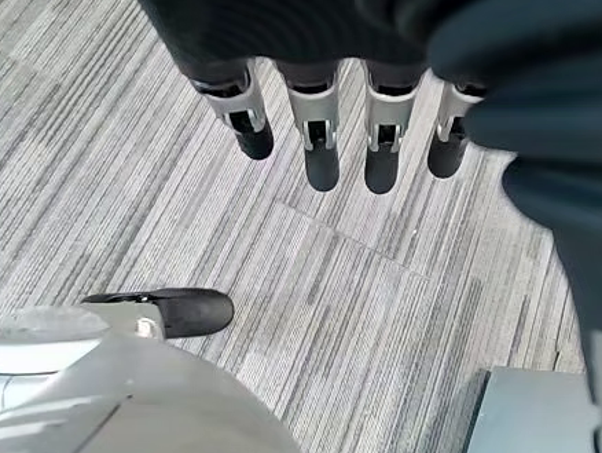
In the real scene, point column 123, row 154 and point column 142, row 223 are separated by 9.3cm, point to point.
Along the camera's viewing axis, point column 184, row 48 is 9.2cm out.
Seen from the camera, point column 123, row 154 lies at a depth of 60.0cm.
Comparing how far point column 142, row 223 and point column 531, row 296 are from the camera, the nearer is point column 142, row 223.
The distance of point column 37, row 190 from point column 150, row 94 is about 18.2cm.
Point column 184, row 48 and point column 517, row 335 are 73.8cm apart.
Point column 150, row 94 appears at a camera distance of 62.2cm.
